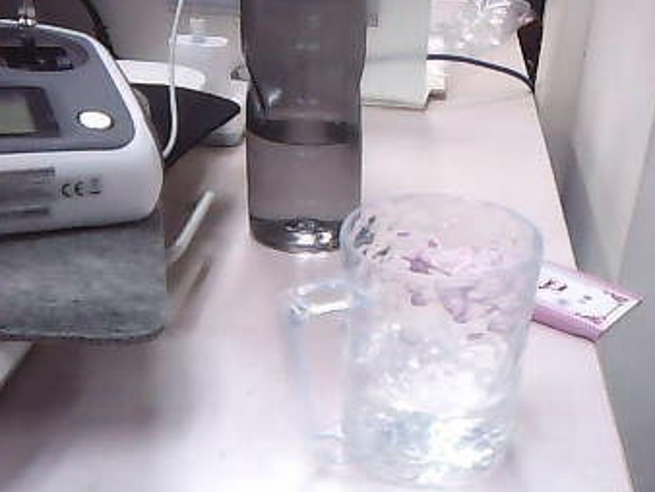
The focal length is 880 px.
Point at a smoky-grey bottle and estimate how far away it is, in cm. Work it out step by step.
Position in the image: (303, 78)
Opposite edges: (249, 73), (361, 81)
Size in pixels = sqrt((361 - 249)**2 + (81 - 73)**2) = 112 px
Real size ~ 6.3 cm
Depth = focal length * real size / size in pixels = 880 * 6.3 / 112 = 49.5 cm
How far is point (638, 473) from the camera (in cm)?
63.9
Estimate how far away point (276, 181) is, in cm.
52.1
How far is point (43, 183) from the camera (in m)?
0.364
